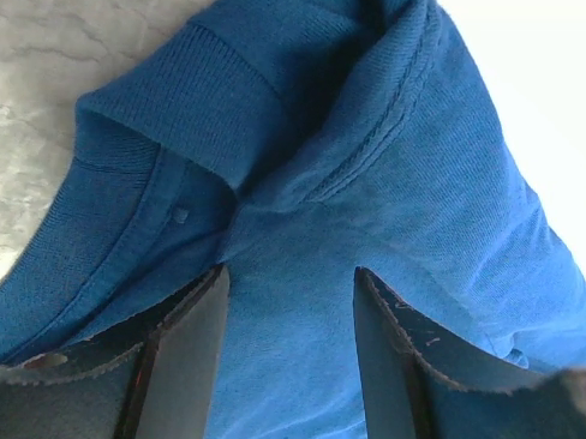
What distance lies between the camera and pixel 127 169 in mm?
113

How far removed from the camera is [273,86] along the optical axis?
111mm

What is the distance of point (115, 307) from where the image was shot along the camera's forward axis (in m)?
0.133

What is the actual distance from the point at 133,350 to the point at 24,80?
58 mm

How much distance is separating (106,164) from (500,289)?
15.9 centimetres

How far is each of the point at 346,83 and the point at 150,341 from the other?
0.236ft

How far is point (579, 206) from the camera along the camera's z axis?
8.51 inches

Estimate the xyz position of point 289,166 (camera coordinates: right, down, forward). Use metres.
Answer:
(-0.001, -0.013, 0.119)

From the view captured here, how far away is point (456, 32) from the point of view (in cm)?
11.9

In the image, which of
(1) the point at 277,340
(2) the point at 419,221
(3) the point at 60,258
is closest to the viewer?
(3) the point at 60,258

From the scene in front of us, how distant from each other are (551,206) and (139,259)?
17.6cm

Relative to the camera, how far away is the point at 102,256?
0.124 meters

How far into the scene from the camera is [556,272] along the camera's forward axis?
0.210 meters

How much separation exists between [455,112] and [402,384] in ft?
0.272

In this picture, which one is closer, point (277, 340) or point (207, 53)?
point (207, 53)

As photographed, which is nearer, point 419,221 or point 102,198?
point 102,198

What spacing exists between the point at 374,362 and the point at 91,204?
3.00 inches

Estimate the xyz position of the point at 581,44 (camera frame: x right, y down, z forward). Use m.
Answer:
(0.091, -0.055, 0.144)

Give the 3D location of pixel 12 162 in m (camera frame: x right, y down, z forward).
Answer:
(-0.061, -0.012, 0.104)

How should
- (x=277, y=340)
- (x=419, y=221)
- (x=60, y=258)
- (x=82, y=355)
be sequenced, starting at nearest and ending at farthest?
1. (x=82, y=355)
2. (x=60, y=258)
3. (x=419, y=221)
4. (x=277, y=340)

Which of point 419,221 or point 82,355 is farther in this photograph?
point 419,221

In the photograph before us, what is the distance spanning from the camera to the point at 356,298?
13.9cm

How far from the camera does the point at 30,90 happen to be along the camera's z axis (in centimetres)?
9.5
